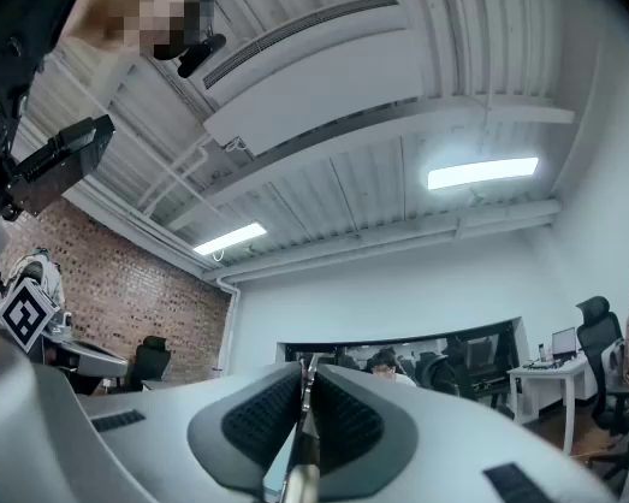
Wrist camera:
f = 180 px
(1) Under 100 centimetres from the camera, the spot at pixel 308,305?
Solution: no
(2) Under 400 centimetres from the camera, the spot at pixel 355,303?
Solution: yes
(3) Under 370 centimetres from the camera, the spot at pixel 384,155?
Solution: yes
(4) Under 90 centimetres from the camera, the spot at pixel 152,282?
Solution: no
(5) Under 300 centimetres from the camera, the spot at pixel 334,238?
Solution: yes
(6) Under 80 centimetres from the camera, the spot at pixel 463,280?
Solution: no
